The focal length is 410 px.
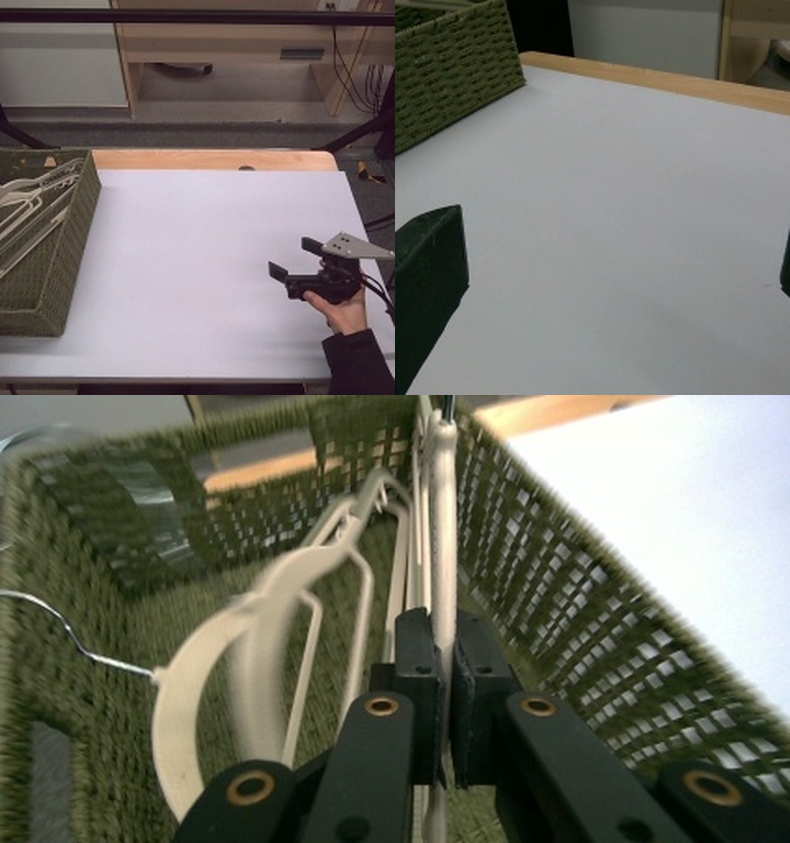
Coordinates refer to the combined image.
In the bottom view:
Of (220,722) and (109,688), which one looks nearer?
(109,688)

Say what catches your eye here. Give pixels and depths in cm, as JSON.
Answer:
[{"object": "basket wall", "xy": [566, 591], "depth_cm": 22.5}]

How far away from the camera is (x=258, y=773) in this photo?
2.41 inches

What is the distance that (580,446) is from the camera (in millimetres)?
454

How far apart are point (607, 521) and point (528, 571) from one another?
190mm

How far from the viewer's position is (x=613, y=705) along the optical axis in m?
0.222

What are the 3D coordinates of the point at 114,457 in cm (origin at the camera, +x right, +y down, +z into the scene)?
(-16.5, -9.4, 23.5)

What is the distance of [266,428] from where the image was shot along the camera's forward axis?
260mm

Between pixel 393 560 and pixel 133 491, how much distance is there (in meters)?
0.188

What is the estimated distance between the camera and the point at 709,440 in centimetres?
47.0

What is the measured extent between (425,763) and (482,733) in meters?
0.013

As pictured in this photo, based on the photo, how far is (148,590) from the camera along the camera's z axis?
0.310 meters

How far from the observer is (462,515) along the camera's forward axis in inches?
11.91

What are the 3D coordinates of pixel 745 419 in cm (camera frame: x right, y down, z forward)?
(43.3, -24.5, 49.7)

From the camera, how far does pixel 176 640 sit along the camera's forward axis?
290mm

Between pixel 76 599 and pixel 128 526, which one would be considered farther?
pixel 128 526

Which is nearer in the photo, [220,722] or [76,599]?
[76,599]

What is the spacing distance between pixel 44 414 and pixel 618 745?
56.37 inches
